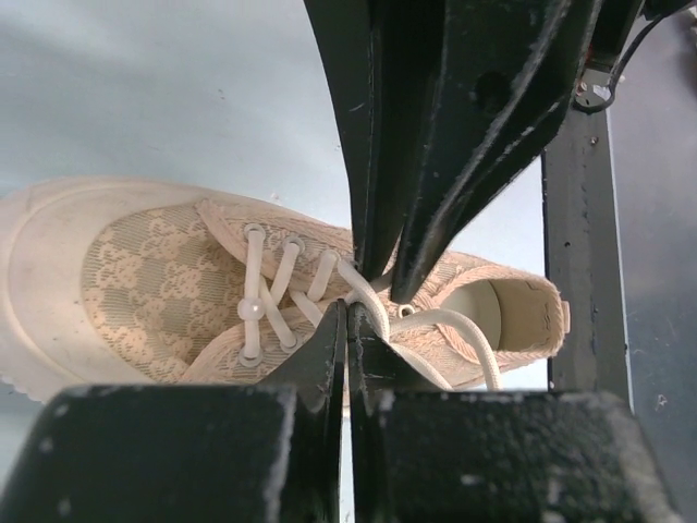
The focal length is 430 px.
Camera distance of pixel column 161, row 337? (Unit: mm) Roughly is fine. 151 mm
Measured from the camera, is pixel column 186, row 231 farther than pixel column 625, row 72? nope
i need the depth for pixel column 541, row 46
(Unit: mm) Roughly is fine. 73 mm
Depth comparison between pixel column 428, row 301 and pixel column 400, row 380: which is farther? pixel column 428, row 301
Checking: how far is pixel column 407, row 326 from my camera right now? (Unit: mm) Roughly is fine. 159 mm
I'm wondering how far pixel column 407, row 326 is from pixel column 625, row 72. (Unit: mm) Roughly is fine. 557 mm
